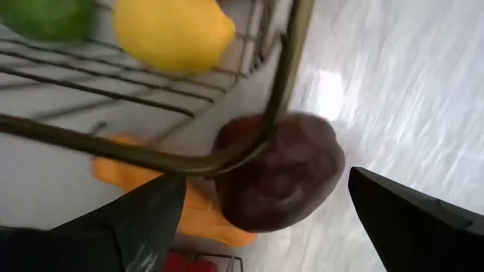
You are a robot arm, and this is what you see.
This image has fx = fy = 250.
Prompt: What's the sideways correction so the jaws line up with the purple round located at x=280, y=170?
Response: 7 mm right.

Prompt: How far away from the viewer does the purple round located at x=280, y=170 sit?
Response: 119 mm.

